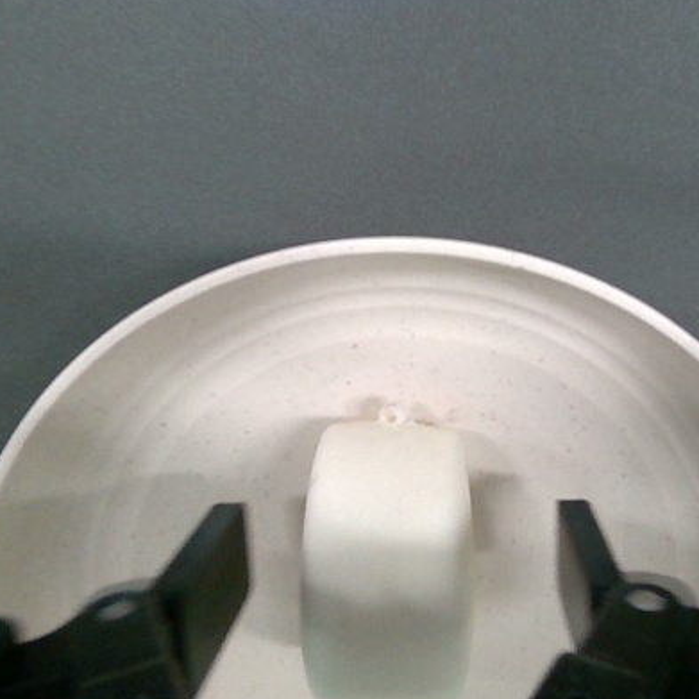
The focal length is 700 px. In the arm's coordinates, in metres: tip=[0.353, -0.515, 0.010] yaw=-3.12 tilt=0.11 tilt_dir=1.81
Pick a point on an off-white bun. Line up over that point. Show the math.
Off-white bun: at (387, 578)
Where the gripper would land: (403, 559)
Error right in the picture ≈ -0.002 m
Error up in the picture ≈ 0.007 m, ignoring height (the point only appears below the landing spot because of the viewpoint)
Picture right, in the arm's axes = (cos(yaw), sin(yaw)) = (cos(-3.12), sin(-3.12)) = (-1.000, -0.022)
Picture up, in the arm's axes = (-sin(yaw), cos(yaw)) = (0.022, -1.000)
Move = error right × picture right + error up × picture up = -0.002 × (-1.000, -0.022) + 0.007 × (0.022, -1.000) = (0.002, -0.007) m
New position = tip + move = (0.353, -0.515) + (0.002, -0.007) = (0.355, -0.522) m
Length of the move = √(0.002² + (-0.007)²) = 0.007 m
Lined up before moving (within 0.02 m)? 0.007 < 0.02, so yes
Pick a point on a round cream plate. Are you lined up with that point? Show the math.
Round cream plate: at (406, 269)
Where the gripper would land: (403, 559)
Error right in the picture ≈ 0.002 m
Error up in the picture ≈ 0.069 m
Picture right, in the arm's axes = (cos(yaw), sin(yaw)) = (cos(-3.12), sin(-3.12)) = (-1.000, -0.022)
Picture up, in the arm's axes = (-sin(yaw), cos(yaw)) = (0.022, -1.000)
Move = error right × picture right + error up × picture up = 0.002 × (-1.000, -0.022) + 0.069 × (0.022, -1.000) = (0.000, -0.069) m
New position = tip + move = (0.353, -0.515) + (0.000, -0.069) = (0.353, -0.584) m
Length of the move = √(0.000² + (-0.069)²) = 0.069 m
Lined up (within 0.02 m)? 0.069 ≥ 0.02, so no
